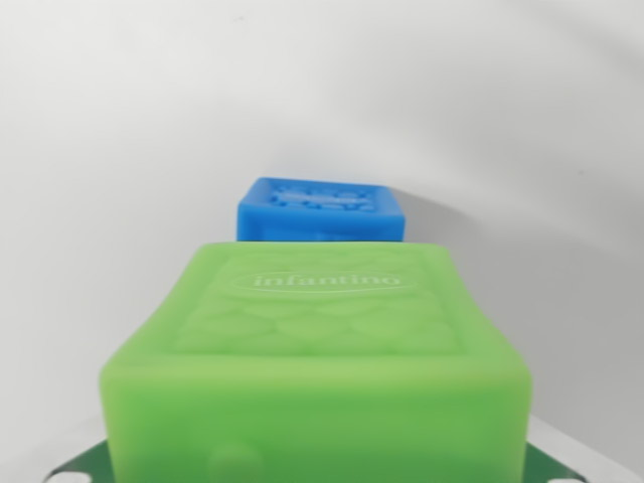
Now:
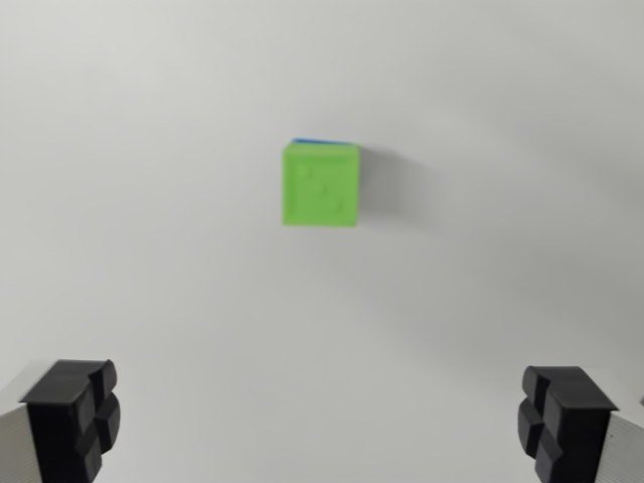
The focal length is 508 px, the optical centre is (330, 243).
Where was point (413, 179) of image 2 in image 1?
[520, 255]
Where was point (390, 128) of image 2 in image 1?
[476, 146]
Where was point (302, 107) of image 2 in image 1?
[277, 102]
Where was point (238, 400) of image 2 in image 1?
out of view
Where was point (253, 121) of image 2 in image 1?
[168, 135]
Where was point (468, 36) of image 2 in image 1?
out of view
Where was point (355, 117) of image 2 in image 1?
[397, 123]
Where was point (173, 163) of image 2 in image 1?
[1, 229]
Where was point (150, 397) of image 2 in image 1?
out of view
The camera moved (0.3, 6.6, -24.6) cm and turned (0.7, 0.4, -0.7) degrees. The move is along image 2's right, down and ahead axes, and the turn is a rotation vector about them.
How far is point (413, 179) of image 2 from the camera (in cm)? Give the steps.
Same point in image 1: (520, 255)
Lens distortion: small
Corrected for the turn = (520, 255) rotated by (-0.7, -0.4, 0.7) degrees = (516, 263)
Shift in x = 516 - 413 = 103 px
Pixels from centre = 516 - 330 = 186 px
Depth = (focal length * move right - pixels from centre * move ahead) / shift = (508 * 0.3 - 186 * (-24.6)) / 103 = (152.4 - (-4575.6)) / 103 = 4728 / 103 = 45.9 cm
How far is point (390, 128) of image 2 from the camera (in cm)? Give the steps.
Same point in image 1: (476, 146)
Lens distortion: small
Corrected for the turn = (476, 146) rotated by (-0.7, -0.4, 0.7) degrees = (473, 154)
Shift in x = 473 - 390 = 83 px
Pixels from centre = 473 - 330 = 143 px
Depth = (focal length * move right - pixels from centre * move ahead) / shift = (508 * 0.3 - 143 * (-24.6)) / 83 = (152.4 - (-3517.8)) / 83 = 3670.2 / 83 = 44.2 cm
